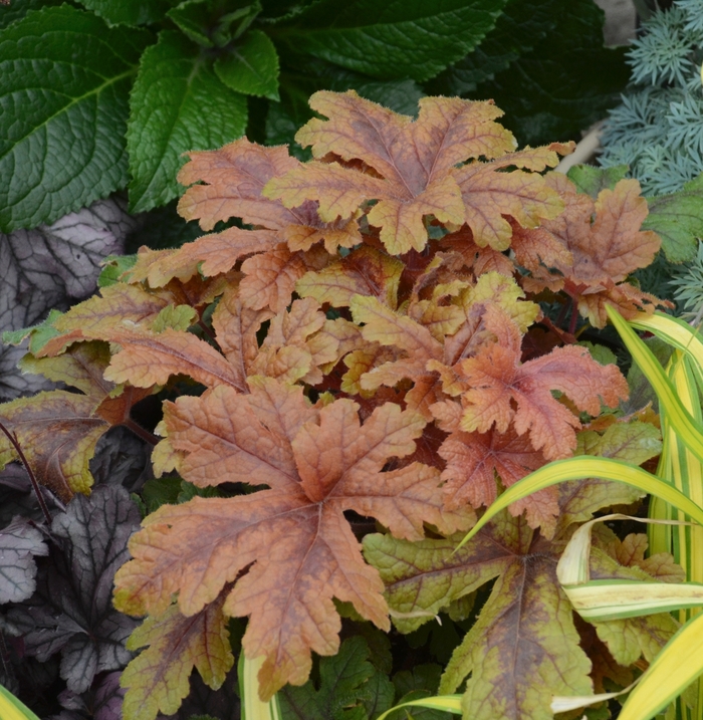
Q: For my lab report, what is the width of the orange lobed leaf at x=281, y=519?
(A) 118 mm
(B) 253 mm
(C) 55 mm
(D) 547 mm
A: (A)
Q: Looking at this picture, how long is the purple-silver leaf at x=82, y=589?
(A) 82 mm
(B) 57 mm
A: (A)
Q: Of the orange lobed leaf at x=281, y=519 and the purple-silver leaf at x=82, y=589, which is a longer way from the camera?
(A) the orange lobed leaf
(B) the purple-silver leaf
A: (B)
Q: So how far is the orange lobed leaf at x=281, y=519 from the purple-silver leaf at x=82, y=589?
(A) 109 mm
(B) 38 mm
(C) 64 mm
A: (A)
